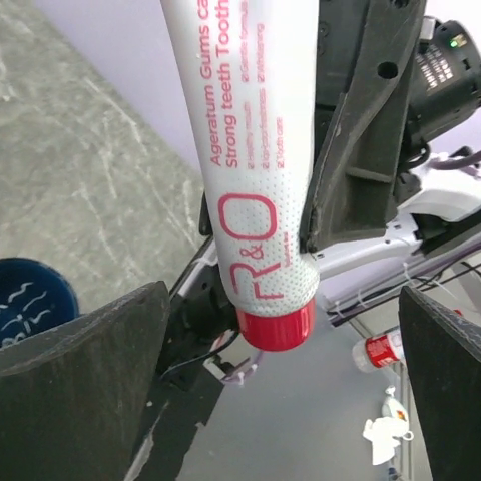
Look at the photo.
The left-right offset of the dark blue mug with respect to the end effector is 26 cm left.
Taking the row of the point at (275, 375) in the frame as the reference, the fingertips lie above it.
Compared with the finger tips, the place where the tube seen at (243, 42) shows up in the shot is higher.
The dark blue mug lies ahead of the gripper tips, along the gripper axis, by 13 cm.
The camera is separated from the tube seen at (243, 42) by 9 cm.
